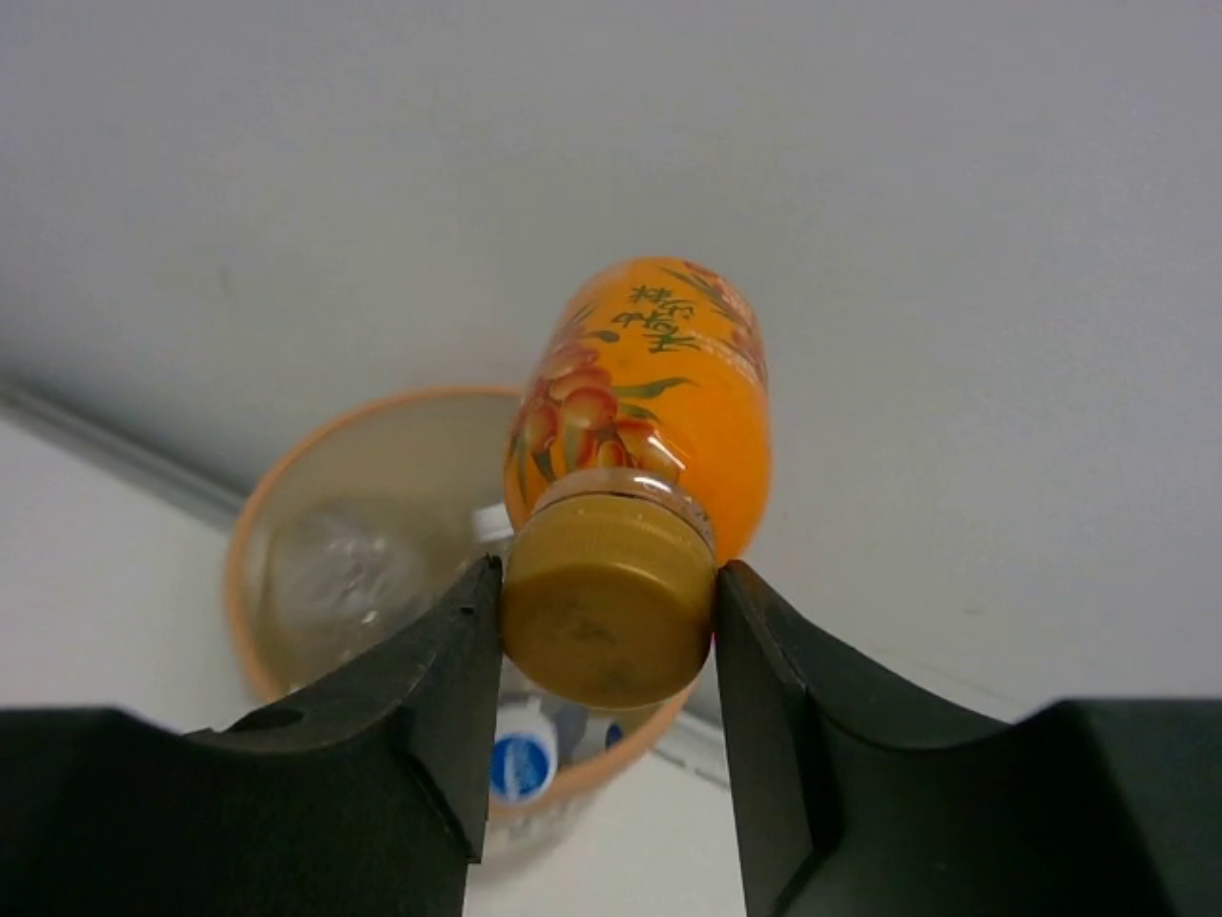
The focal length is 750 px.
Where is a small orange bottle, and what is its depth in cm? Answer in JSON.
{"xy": [638, 459], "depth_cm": 15.1}
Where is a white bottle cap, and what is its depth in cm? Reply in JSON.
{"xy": [524, 768], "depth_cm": 26.6}
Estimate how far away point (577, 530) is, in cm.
12.9
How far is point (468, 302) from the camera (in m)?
0.469
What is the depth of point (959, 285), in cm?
35.2
